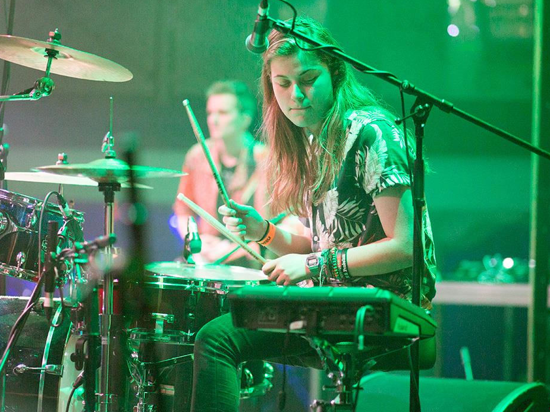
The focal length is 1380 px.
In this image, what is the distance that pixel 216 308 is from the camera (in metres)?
4.26

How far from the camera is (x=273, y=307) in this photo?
9.73 feet

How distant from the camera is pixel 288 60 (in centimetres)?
402

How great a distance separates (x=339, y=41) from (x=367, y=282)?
17.4ft

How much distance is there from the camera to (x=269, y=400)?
5.39 m

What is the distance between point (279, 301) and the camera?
295 cm

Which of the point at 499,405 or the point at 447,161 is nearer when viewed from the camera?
the point at 499,405

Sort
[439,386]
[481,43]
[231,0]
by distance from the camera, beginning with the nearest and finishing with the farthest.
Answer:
1. [439,386]
2. [231,0]
3. [481,43]

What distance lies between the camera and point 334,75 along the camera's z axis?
165 inches

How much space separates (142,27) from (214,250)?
5.10 ft

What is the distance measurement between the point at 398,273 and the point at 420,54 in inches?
259

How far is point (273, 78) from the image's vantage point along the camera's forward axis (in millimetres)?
4113

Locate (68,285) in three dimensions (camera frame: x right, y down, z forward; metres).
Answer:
(-0.77, 0.30, 5.15)

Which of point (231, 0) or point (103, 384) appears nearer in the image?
point (103, 384)

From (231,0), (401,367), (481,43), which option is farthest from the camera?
(481,43)

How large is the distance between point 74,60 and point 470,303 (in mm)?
5256

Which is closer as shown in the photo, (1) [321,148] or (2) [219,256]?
(1) [321,148]

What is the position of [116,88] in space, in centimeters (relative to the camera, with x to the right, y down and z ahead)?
(-77, -57, 670)

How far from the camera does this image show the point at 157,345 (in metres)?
4.46

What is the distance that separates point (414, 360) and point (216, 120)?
4.38 m

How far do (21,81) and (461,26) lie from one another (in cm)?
495

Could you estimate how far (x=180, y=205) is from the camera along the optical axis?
292 inches

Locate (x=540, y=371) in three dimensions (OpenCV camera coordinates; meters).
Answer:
(1.36, 0.85, 7.07)
